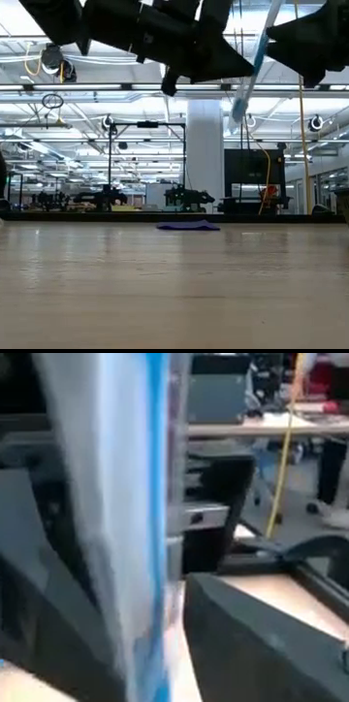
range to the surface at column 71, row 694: 148 mm
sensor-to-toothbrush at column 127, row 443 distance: 101 mm
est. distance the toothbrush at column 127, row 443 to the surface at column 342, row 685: 51 mm
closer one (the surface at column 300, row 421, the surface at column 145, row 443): the surface at column 145, row 443
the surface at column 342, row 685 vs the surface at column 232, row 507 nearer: the surface at column 342, row 685
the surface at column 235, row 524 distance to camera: 241 mm
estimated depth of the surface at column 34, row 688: 478 mm
